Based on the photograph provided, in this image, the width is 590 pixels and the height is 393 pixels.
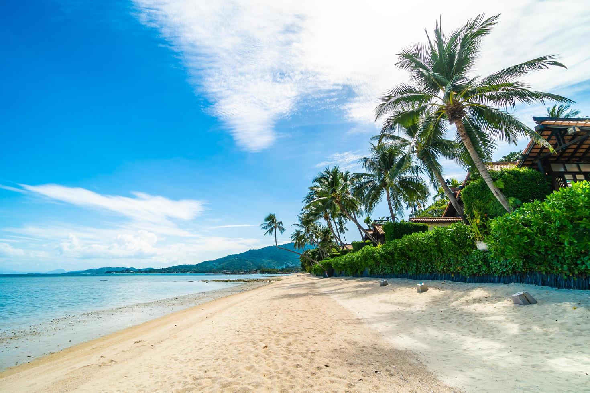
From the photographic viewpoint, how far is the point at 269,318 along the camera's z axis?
8586mm

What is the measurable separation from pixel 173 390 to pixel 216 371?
730 millimetres

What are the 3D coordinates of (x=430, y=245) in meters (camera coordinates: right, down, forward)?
(5.85, 2.10, 11.02)

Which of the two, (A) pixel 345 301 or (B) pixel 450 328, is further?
(A) pixel 345 301

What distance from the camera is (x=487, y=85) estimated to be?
37.1ft

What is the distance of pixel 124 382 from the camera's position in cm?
455

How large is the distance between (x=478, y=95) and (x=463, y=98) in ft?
2.04

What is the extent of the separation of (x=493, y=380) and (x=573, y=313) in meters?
2.96

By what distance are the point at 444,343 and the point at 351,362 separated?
1.97 meters

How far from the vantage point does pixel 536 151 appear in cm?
1216

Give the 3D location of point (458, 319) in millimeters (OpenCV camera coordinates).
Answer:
(3907, 2946, 6133)

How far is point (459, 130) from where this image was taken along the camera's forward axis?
1157cm

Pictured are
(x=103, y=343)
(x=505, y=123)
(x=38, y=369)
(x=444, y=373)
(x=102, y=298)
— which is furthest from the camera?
(x=102, y=298)

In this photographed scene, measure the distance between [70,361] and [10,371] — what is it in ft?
5.11

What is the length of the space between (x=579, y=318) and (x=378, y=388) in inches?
163

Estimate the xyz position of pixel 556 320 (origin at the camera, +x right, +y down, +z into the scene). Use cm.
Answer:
(484, 230, 474)

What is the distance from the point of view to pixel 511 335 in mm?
4684

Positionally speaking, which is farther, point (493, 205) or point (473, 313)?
point (493, 205)

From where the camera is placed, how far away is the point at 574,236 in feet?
17.8

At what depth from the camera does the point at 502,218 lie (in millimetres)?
7293

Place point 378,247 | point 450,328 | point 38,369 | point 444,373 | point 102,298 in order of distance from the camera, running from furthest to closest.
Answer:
point 102,298, point 378,247, point 38,369, point 450,328, point 444,373

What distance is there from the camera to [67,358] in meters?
7.60

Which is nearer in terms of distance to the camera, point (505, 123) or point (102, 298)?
point (505, 123)
